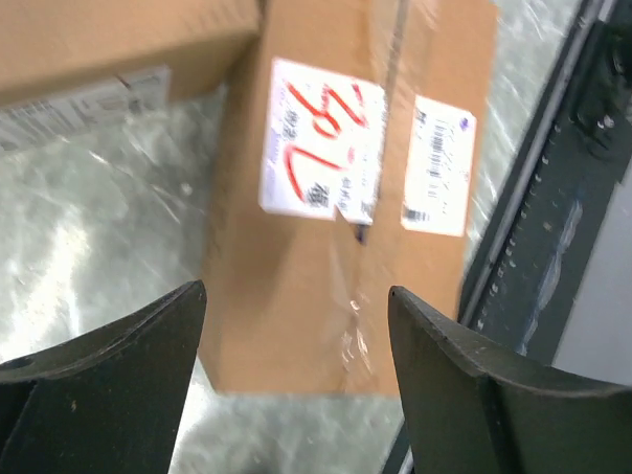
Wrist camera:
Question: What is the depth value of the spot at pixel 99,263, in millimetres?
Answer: 259 mm

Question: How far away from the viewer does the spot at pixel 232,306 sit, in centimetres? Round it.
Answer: 20 cm

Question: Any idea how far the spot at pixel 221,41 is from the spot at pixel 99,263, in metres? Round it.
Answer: 0.16 m

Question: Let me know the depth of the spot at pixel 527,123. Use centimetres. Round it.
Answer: 41 cm

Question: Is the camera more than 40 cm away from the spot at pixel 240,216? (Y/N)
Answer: N

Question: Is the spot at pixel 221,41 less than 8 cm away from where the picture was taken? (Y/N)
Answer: N

